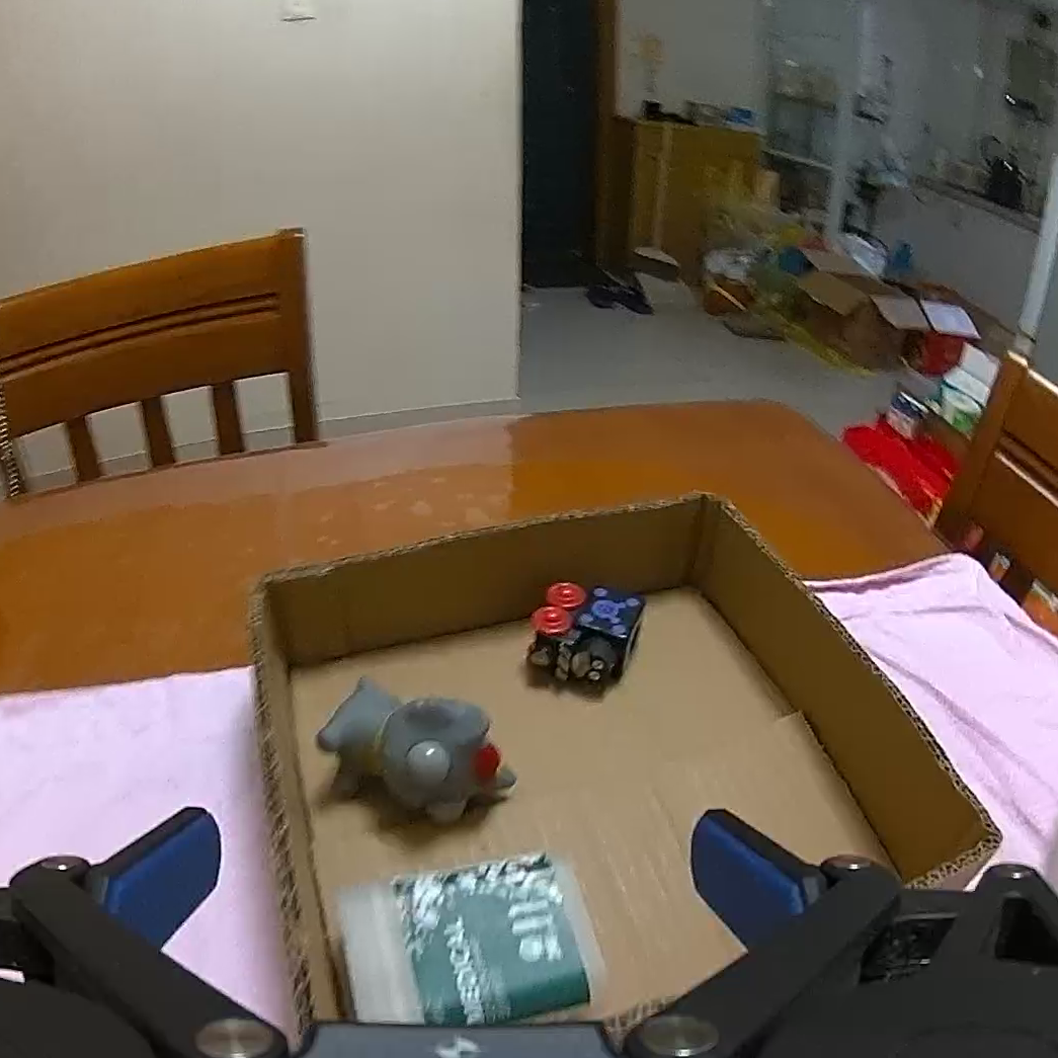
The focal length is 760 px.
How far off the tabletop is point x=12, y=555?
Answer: about 0.0 inches
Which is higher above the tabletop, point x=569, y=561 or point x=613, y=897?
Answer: point x=569, y=561
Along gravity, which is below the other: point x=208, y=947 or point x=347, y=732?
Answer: point x=208, y=947
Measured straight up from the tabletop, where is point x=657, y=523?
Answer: about 2.4 inches
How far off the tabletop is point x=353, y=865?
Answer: about 0.6 inches
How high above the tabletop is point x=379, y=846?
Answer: about 0.6 inches
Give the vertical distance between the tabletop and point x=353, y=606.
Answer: about 1.7 inches
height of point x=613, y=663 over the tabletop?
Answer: about 1.2 inches
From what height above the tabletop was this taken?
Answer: about 11.1 inches
